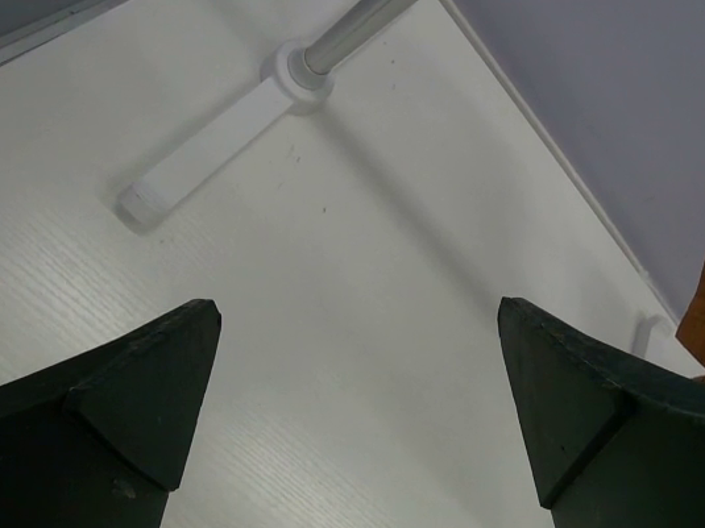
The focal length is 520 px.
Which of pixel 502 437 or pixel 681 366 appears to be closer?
pixel 502 437

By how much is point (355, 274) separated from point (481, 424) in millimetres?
189

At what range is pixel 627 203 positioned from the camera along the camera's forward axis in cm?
63.2

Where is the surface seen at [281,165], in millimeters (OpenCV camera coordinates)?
(-59, -82, 430)

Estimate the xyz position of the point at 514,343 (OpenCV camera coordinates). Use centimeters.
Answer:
(4.3, 2.1, 13.6)

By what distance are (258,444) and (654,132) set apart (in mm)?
523

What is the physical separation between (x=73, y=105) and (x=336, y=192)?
20.7 cm

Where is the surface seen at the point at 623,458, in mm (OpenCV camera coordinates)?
(41, 30, 76)

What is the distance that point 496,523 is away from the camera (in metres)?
0.47

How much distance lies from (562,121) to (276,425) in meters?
0.48

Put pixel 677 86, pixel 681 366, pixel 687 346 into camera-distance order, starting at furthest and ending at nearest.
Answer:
pixel 681 366, pixel 677 86, pixel 687 346

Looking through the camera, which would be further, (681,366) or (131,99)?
(681,366)

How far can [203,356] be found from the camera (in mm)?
143

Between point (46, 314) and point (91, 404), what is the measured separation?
283 mm

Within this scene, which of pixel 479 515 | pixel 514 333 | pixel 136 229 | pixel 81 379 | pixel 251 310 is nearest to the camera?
pixel 81 379

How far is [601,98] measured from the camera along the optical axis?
56.5 cm

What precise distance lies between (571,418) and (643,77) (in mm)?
551

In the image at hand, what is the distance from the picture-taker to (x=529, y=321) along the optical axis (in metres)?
0.12

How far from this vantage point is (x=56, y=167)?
0.35 metres

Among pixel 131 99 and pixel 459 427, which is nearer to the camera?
pixel 131 99

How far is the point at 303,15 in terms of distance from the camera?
470 mm

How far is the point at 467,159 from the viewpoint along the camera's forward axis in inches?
21.34

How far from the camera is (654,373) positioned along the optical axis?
8.7 cm
